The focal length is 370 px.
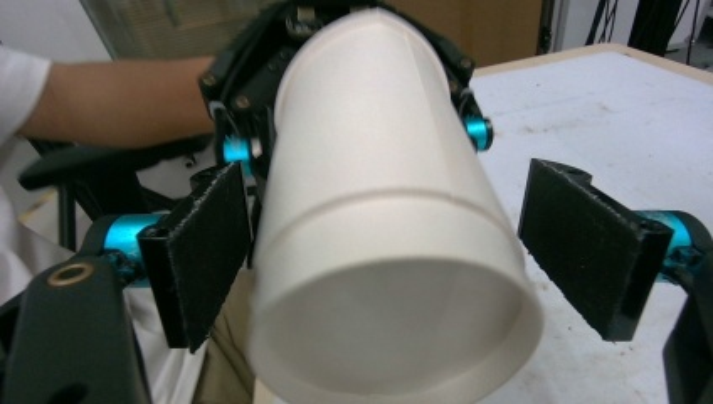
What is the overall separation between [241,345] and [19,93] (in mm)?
302

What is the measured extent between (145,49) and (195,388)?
204.1cm

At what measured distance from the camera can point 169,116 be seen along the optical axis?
0.356 metres

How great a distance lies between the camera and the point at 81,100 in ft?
1.123

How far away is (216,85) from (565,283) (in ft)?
0.486

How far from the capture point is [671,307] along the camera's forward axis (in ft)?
0.712

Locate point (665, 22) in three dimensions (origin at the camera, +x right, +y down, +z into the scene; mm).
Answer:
(953, -551, 1122)

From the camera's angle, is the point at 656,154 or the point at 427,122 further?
the point at 656,154

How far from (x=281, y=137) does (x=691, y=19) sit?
259.5 centimetres

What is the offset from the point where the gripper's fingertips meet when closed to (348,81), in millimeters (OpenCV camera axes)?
(-11, -44, 1)

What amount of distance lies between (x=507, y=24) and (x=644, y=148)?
5.457 feet

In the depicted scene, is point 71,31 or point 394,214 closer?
point 394,214

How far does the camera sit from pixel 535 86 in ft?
1.652

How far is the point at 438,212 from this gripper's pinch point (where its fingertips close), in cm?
3.5

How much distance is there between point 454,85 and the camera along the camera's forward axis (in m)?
0.168

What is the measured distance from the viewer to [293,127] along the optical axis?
11.3 cm

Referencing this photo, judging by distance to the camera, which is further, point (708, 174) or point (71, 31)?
point (71, 31)

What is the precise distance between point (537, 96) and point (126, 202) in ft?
1.767

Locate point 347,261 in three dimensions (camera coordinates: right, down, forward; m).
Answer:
(-0.002, 0.012, 0.072)

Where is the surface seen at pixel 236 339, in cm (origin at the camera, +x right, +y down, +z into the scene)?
(-11.7, 13.5, 35.6)

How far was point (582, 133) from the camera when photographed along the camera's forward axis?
0.388m

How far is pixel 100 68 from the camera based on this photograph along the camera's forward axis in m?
0.348

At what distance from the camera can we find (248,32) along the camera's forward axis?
17.0 centimetres

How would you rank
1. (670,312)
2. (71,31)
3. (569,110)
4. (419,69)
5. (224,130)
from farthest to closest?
(71,31), (569,110), (670,312), (224,130), (419,69)

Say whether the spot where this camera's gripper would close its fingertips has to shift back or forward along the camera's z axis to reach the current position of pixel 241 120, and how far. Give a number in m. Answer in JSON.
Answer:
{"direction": "forward", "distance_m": 0.038}

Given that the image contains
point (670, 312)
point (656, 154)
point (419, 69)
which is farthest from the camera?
point (656, 154)

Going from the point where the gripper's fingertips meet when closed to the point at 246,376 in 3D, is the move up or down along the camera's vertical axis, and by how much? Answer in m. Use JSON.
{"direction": "down", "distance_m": 0.146}
